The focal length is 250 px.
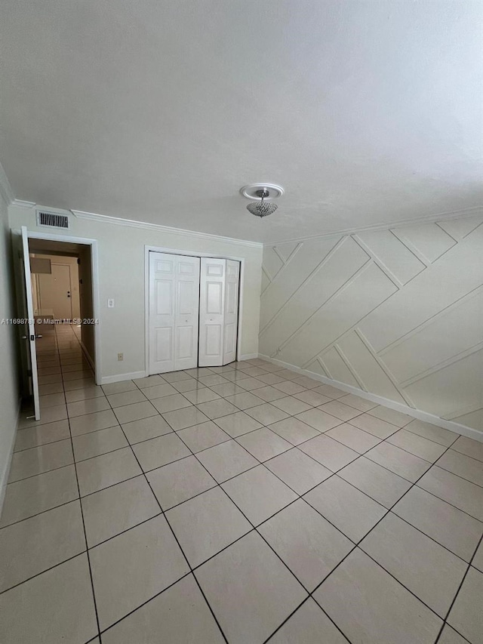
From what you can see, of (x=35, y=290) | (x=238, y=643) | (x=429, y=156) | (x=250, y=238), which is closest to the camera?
(x=238, y=643)

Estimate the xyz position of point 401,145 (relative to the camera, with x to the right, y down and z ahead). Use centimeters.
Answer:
(101, -111, 158)

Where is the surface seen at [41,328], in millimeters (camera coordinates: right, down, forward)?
(-6084, 184, 7641)

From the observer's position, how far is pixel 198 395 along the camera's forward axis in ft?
11.5

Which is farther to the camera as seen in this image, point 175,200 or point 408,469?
point 175,200

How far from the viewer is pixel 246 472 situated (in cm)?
206

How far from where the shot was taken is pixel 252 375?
4402mm

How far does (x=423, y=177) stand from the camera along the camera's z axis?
6.55ft

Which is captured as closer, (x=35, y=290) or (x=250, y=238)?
(x=250, y=238)

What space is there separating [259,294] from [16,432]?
4.16 meters

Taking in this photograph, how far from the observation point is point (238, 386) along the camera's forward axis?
3.90m

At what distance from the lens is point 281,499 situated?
1.83m

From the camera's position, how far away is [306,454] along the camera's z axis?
235cm

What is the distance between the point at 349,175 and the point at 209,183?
1.18 metres

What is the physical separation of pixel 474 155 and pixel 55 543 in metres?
3.53

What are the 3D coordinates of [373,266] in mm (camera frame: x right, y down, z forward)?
(1803, -764, 3432)

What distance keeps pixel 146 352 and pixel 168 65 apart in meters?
3.62

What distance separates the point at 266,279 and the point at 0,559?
465cm

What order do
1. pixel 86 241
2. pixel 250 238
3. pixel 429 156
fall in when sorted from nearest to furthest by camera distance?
pixel 429 156
pixel 86 241
pixel 250 238

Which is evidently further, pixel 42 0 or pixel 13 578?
pixel 13 578

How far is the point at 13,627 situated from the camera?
1.08 metres

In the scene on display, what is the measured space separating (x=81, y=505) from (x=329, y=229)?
4.04 metres

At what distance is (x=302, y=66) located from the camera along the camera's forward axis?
107cm
